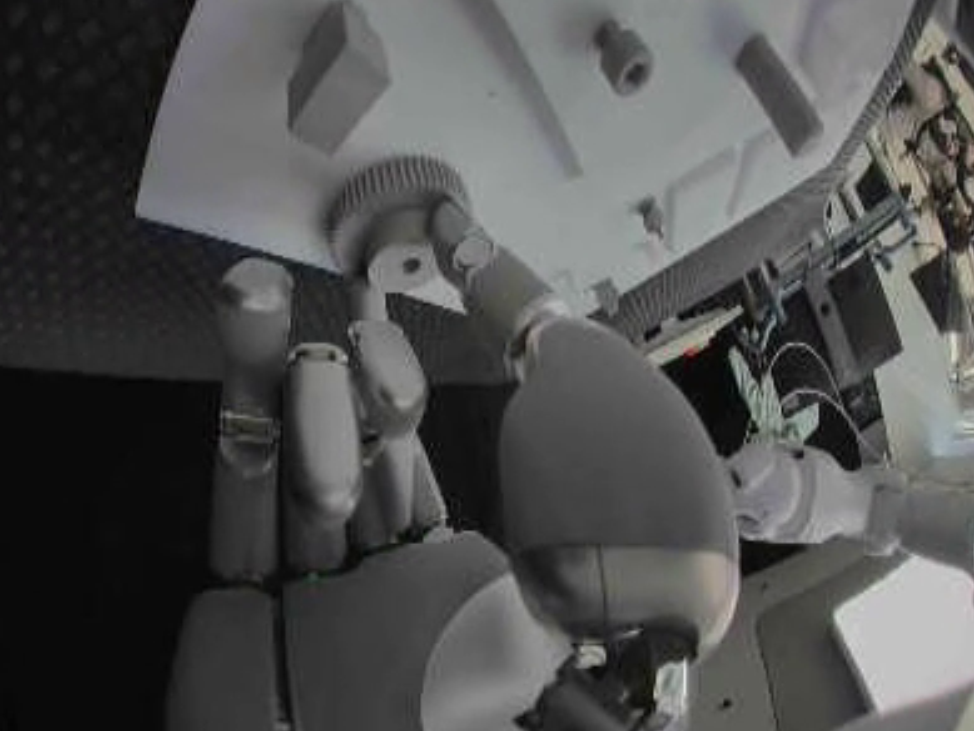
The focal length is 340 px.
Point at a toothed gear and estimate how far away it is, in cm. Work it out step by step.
Location: (406, 181)
Endpoints: (329, 237), (452, 169)
Size in pixels = √((452 − 329)² + (237 − 169)²) = 141 px
Actual size ≈ 4.9 cm
Depth = focal length × actual size / size in pixels = 340 × 4.9 / 141 = 11.8 cm
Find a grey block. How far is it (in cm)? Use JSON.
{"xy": [339, 73], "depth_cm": 5.4}
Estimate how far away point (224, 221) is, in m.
0.10
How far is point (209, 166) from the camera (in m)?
0.08
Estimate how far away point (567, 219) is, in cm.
17.9
